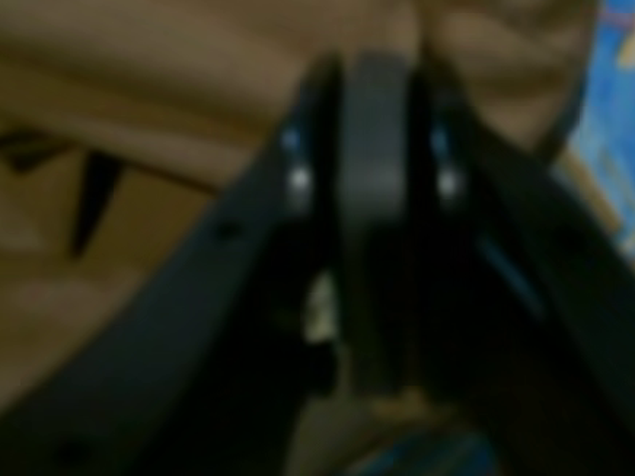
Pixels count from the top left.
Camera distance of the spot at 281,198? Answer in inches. 3.5 in
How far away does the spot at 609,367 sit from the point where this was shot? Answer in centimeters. 6.4 cm
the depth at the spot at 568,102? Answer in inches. 6.1 in
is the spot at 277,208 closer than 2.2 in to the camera no
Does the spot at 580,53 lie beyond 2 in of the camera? yes
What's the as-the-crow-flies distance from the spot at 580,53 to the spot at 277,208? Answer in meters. 0.085 m
